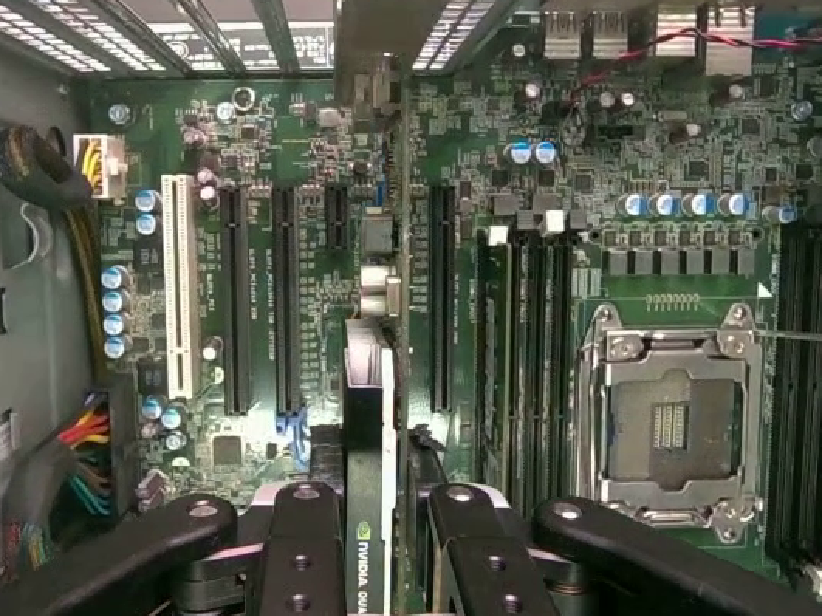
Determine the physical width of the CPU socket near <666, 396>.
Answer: about 7.7 cm
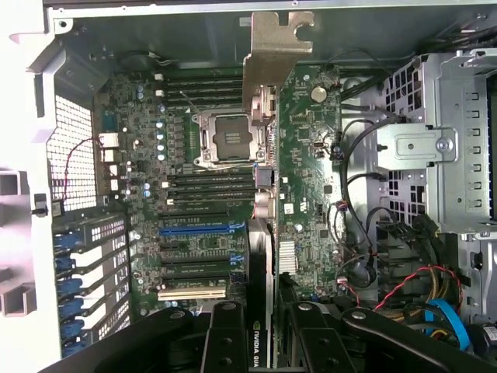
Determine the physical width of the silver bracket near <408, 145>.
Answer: about 4.8 cm
